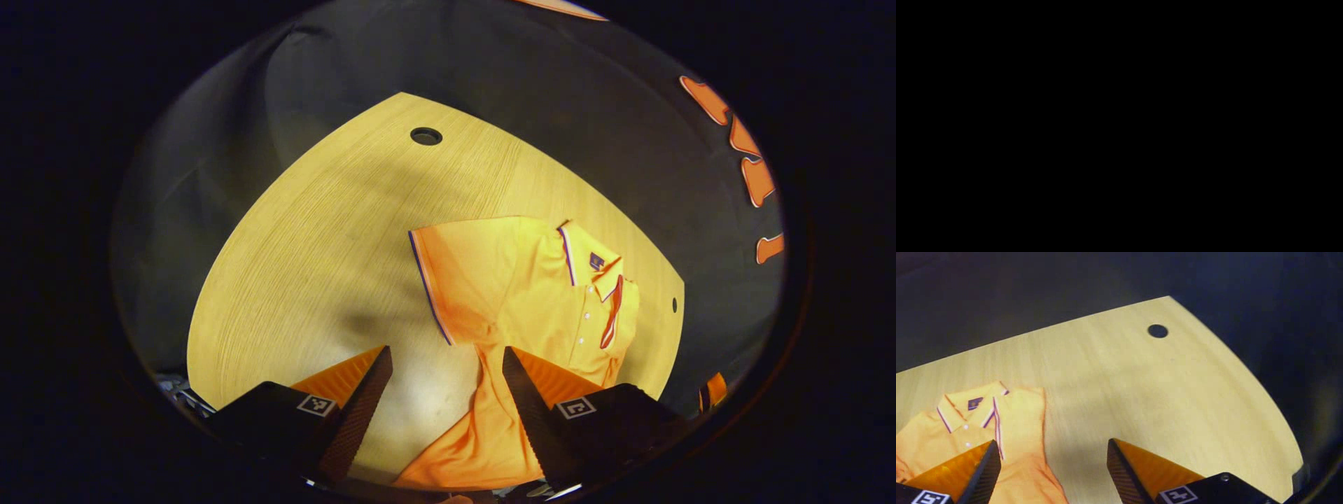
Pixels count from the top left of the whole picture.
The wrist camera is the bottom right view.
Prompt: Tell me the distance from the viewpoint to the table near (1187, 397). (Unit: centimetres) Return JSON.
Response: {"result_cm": 42.2}

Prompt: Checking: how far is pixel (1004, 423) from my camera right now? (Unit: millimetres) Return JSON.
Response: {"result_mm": 357}

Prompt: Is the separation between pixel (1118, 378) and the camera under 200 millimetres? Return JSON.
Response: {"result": false}

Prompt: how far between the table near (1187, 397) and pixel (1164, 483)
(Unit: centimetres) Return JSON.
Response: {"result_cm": 34.1}

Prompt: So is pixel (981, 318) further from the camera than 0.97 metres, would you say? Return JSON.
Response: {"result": false}

